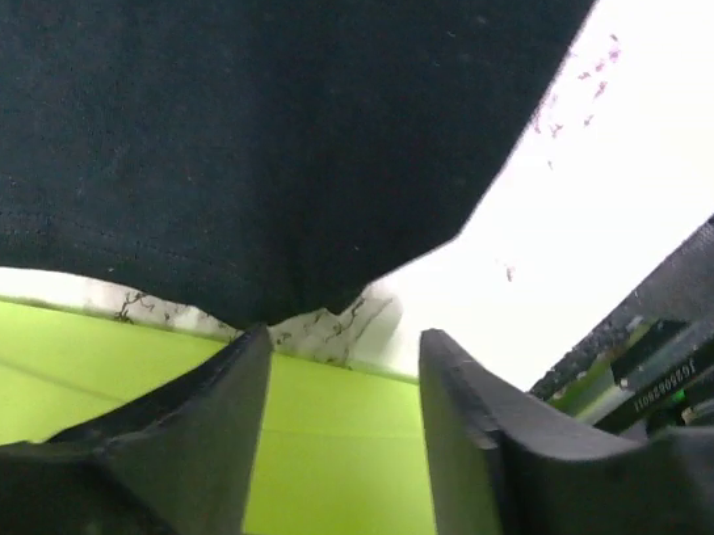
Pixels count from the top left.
[request] Should you shift left or right to be lined up with the black garment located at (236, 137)?
[reply] left
[request] Still short of the black garment after the jaws advance 4.8 cm straight ahead?
[reply] no
